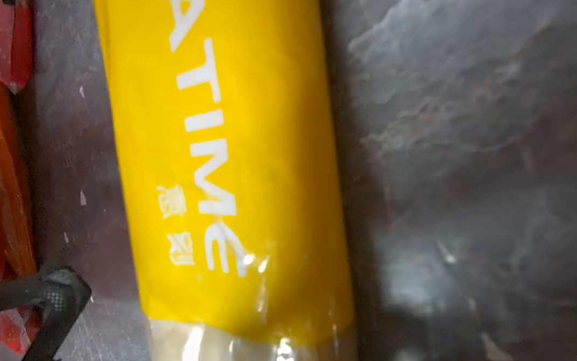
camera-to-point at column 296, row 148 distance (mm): 85
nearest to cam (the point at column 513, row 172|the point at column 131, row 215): point at column 513, row 172
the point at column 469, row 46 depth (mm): 74
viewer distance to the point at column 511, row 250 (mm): 74
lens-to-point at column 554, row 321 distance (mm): 70
